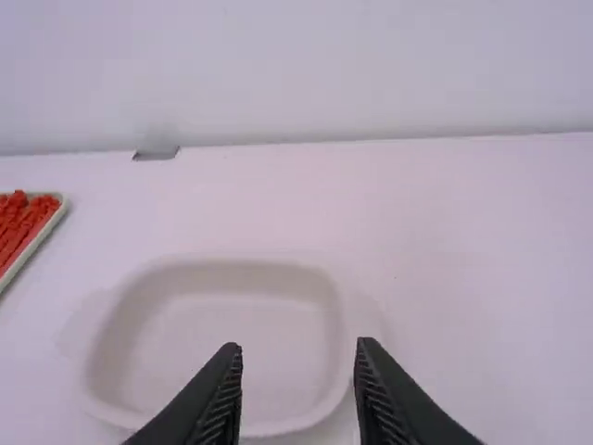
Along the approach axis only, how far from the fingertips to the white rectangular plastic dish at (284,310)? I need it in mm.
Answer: About 185 millimetres
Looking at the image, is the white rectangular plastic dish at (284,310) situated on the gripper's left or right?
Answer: Left
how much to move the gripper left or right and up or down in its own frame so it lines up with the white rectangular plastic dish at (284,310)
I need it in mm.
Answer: 13 millimetres left, 132 millimetres down
